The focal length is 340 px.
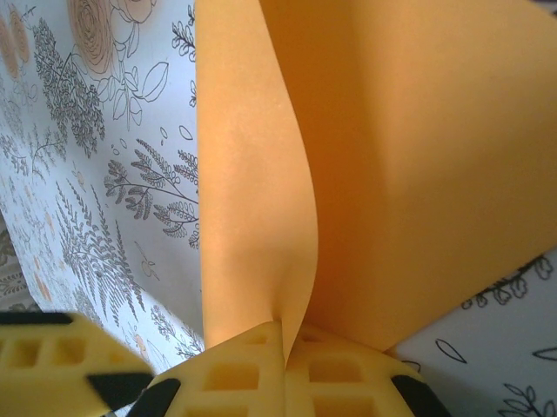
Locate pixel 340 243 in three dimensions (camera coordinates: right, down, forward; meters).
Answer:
(0.012, 0.007, 0.069)

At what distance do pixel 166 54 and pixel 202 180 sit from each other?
0.040 metres

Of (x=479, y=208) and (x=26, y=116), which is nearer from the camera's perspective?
(x=479, y=208)

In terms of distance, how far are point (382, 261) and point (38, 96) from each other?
227 millimetres

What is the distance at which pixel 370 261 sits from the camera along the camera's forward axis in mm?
65

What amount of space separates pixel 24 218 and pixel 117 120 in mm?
328

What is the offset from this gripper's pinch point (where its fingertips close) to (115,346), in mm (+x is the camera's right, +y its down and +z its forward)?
(-62, 15, 30)

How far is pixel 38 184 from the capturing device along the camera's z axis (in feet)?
0.888

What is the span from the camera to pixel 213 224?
0.296 ft

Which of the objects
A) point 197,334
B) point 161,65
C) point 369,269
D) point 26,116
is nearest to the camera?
point 369,269

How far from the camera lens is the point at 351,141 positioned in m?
0.061

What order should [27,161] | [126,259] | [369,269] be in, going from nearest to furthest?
[369,269] → [126,259] → [27,161]

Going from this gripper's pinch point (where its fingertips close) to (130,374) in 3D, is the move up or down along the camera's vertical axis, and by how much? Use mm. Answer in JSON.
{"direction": "down", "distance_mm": 23}

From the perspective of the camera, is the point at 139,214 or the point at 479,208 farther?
the point at 139,214

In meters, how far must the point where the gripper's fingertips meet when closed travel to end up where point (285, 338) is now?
0.015

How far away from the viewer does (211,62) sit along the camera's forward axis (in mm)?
76

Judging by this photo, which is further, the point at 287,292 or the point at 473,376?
the point at 287,292

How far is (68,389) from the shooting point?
0.112m

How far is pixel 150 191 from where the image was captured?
0.428 ft

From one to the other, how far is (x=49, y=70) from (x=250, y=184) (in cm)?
16.3

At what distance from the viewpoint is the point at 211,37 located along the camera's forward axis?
7.4 centimetres

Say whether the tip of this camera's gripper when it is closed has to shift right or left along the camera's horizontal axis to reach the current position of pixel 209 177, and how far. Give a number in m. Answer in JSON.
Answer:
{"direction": "left", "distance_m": 0.019}

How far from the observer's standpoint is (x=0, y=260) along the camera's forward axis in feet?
1.816

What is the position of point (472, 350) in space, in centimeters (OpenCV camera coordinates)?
(3.4, 2.5, 5.9)

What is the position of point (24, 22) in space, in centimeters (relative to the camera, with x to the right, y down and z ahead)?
(-13.7, -9.9, 17.9)
